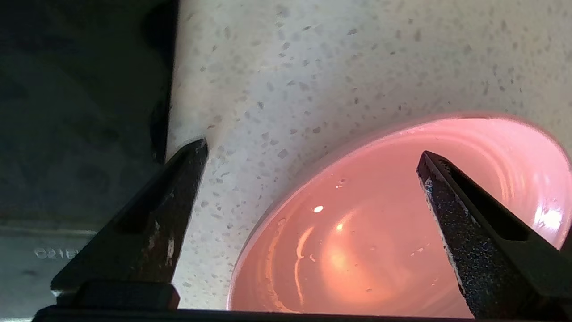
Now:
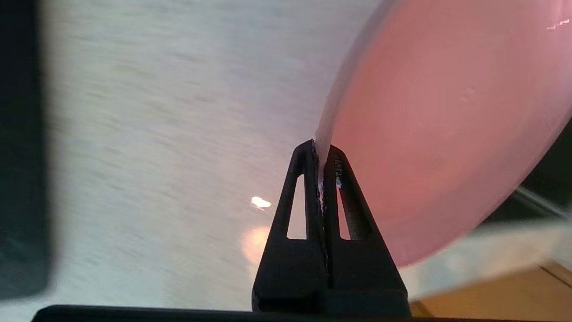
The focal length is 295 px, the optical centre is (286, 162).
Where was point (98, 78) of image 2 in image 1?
[212, 103]
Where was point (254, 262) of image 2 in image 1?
[339, 296]
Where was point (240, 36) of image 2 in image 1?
[361, 57]
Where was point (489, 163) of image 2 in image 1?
out of view
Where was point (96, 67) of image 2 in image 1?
[212, 92]
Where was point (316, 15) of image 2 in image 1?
[452, 31]
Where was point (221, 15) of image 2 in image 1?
[345, 34]
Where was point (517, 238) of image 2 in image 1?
out of view
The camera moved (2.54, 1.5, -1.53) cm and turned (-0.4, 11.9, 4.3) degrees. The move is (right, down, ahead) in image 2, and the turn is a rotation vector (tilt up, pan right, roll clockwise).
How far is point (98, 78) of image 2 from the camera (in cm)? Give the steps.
Same point in image 1: (212, 103)
Lens distortion: small
Without the rotation = (212, 103) rotated by (0.4, -11.9, -4.3) degrees = (137, 105)
Shift in x = 137 − 98 = 39 px
Pixels from centre = 137 − 286 = -149 px
Depth = (focal length × move right − pixels from centre × move ahead) / shift = (295 × 2.54 − (-149) × (-1.53)) / 39 = (749.3 − 227.97) / 39 = 521.33 / 39 = 13.4 cm
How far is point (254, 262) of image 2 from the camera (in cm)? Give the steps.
Same point in image 1: (339, 296)
Lens distortion: small
Without the rotation = (339, 296) rotated by (0.4, -11.9, -4.3) degrees = (287, 289)
Shift in x = 287 − 254 = 33 px
Pixels from centre = 287 − 286 = 1 px
Depth = (focal length × move right − pixels from centre × move ahead) / shift = (295 × 2.54 − 1 × (-1.53)) / 33 = (749.3 − (-1.53)) / 33 = 750.83 / 33 = 22.8 cm
